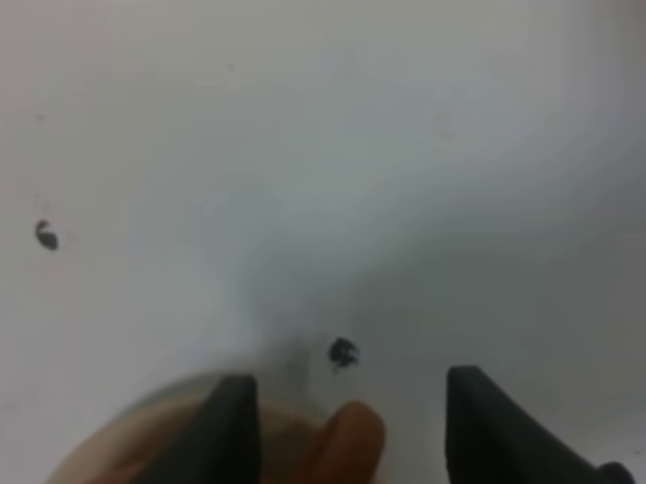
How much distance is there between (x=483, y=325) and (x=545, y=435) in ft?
0.25

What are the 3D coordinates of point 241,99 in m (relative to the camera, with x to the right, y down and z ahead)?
(-0.024, -0.041, 0.176)

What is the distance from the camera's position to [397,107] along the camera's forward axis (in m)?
0.17

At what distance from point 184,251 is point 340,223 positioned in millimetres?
45

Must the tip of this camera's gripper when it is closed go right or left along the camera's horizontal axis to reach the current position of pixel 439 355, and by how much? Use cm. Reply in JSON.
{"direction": "right", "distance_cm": 2.8}

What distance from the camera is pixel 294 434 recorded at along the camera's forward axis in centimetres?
16.4

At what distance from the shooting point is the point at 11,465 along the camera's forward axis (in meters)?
0.17

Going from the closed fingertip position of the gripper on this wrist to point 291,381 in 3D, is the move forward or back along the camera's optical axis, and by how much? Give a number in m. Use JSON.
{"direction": "forward", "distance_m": 0.047}

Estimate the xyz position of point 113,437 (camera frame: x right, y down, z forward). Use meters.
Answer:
(-0.058, 0.053, 0.168)

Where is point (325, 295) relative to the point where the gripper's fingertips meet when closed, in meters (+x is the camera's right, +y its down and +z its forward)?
(-0.003, -0.015, 0.049)

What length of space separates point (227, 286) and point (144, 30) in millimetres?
79

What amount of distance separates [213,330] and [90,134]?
6.8 cm

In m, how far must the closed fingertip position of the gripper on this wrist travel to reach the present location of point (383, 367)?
0.05

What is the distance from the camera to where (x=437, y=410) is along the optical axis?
16.3 centimetres

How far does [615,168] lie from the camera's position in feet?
0.54

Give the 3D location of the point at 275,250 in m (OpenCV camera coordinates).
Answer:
(-0.014, 0.002, 0.171)

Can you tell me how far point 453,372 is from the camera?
0.11 metres

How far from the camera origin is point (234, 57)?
0.18 m

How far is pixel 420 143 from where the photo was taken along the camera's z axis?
0.17 metres

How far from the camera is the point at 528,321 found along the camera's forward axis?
6.42 inches

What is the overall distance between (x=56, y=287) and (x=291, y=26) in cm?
10.0
